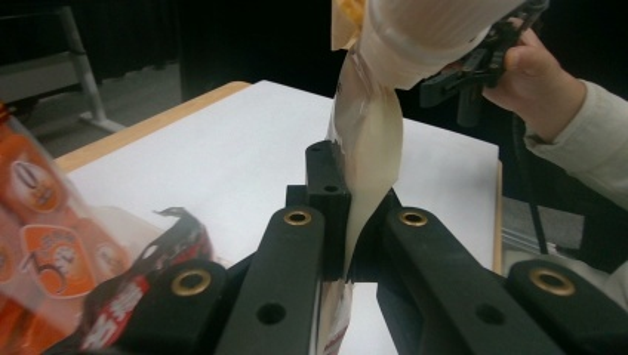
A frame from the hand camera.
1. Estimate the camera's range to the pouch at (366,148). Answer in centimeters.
8.4 cm
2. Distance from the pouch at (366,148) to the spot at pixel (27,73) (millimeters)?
1940 mm
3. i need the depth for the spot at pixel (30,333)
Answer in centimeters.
16.5 cm
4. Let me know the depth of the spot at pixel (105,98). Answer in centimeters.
202.9 cm
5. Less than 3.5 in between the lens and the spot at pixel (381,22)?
yes
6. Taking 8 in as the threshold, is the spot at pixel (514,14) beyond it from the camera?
yes
